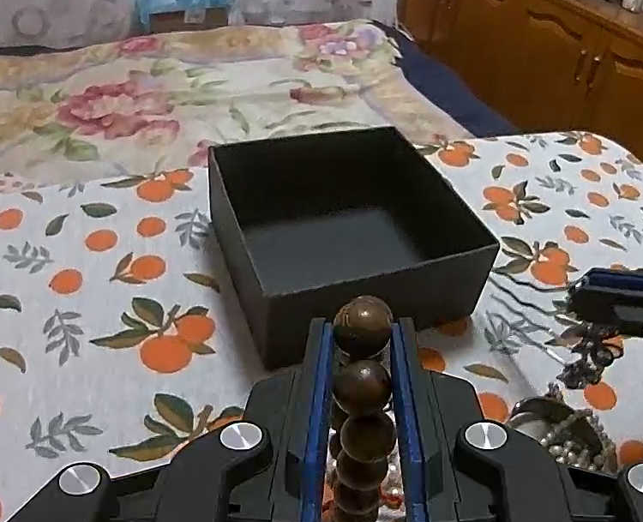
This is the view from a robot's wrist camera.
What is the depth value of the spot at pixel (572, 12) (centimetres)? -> 135.6
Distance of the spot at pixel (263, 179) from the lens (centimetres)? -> 33.0
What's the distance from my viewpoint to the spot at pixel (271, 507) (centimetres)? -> 7.4
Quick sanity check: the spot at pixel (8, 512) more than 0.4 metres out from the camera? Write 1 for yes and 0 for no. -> 0
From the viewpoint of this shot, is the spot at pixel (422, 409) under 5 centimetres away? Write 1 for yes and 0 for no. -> 0
